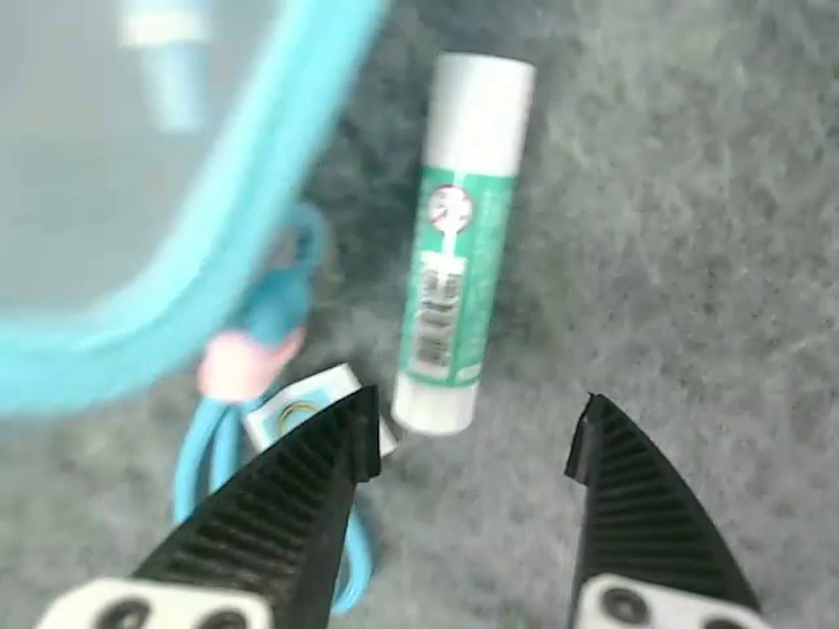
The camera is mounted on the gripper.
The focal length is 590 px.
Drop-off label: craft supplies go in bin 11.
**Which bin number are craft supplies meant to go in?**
Craft supplies go in bin 11.

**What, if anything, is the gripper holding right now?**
The gripper isn't holding anything.

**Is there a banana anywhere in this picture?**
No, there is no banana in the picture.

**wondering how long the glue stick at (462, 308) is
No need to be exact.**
8 centimeters

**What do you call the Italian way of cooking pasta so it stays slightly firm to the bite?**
Al dente

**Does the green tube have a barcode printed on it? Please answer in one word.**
Yes

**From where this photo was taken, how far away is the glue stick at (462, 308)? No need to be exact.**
13 centimeters

